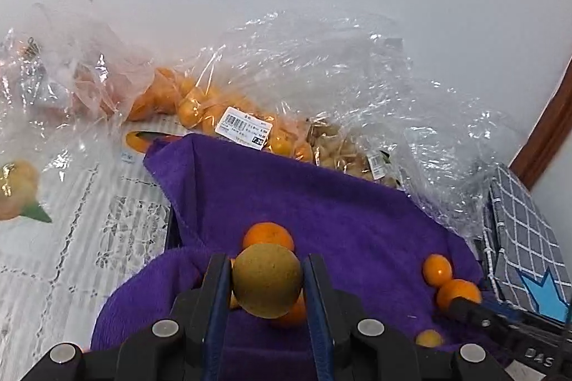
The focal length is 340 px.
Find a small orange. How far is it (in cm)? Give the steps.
Pixel: (263, 232)
Edge pixels: (245, 234), (291, 237)
Apparent span = √((291 - 245)² + (237 - 234)²) = 46 px
True span ≈ 3.6 cm
Distance = focal length · true span / apparent span = 340 · 3.6 / 46 = 26.6 cm
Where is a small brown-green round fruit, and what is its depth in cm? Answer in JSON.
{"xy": [266, 275], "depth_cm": 11.0}
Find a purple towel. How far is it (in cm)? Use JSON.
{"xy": [374, 237], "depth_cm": 34.7}
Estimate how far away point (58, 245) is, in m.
0.211
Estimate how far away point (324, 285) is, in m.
0.098
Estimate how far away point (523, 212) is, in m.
0.453
